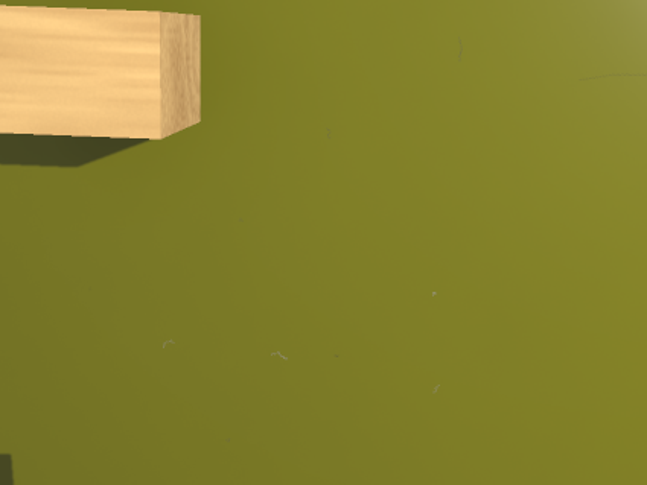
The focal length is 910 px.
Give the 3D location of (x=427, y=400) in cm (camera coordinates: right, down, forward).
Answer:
(3.2, 4.9, 28.4)

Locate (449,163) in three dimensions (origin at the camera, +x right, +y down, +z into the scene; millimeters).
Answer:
(37, -23, 267)

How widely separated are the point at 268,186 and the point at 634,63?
0.369ft

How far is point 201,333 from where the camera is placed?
0.935 feet

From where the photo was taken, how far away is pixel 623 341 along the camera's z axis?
0.902 ft

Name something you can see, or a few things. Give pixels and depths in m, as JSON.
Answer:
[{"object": "block", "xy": [87, 72], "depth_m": 0.223}]

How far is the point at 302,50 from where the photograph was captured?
0.863 ft

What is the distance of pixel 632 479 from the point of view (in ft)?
0.934

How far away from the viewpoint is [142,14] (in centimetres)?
21.9

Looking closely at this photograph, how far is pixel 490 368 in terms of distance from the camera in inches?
11.03

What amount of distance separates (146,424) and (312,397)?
0.175ft

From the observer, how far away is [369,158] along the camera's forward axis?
0.269 m

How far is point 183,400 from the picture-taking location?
0.953 feet
